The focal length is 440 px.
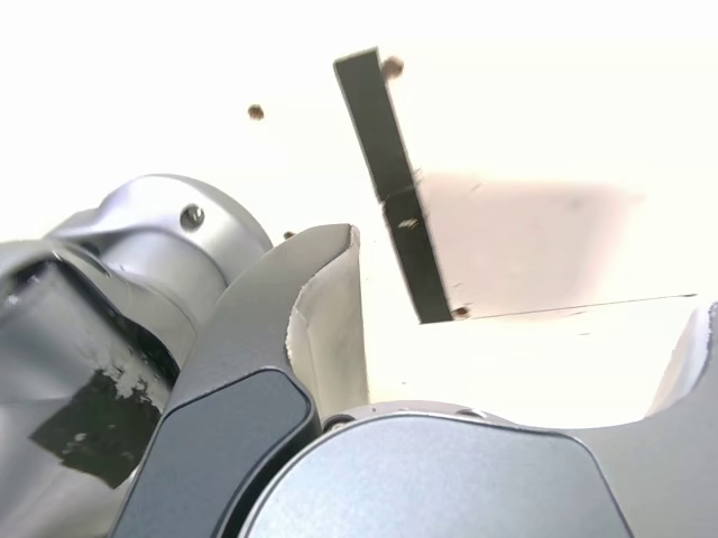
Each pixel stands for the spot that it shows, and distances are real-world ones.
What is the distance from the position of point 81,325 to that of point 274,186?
0.10 metres

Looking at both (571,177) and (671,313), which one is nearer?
(571,177)

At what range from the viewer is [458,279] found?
23.4 centimetres

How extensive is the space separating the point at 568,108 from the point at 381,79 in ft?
0.25

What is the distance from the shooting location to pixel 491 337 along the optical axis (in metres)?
0.26

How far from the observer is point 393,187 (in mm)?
208

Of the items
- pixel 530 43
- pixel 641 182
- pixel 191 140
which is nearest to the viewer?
pixel 530 43

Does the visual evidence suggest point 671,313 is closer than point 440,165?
No

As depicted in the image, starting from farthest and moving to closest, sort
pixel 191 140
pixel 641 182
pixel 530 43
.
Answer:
1. pixel 191 140
2. pixel 641 182
3. pixel 530 43

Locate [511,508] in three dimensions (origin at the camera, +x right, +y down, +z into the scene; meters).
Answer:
(0.018, 0.027, 0.049)

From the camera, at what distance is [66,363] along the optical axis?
0.15 m

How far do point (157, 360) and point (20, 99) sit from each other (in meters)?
0.15

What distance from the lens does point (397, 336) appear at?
26.7 centimetres

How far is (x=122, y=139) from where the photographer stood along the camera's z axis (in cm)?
21.6

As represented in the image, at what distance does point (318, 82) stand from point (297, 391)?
0.495ft

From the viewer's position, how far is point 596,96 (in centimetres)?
17.0

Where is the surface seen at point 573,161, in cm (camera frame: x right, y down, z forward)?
(9.3, -4.6, 18.6)

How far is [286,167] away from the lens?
0.21m

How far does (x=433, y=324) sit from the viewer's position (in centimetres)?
25.6

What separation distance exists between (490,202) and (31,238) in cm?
27.0

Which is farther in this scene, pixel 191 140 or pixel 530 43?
pixel 191 140

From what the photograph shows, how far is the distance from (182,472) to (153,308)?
13.9cm

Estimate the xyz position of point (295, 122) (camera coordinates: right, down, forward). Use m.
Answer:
(-0.027, -0.066, 0.196)
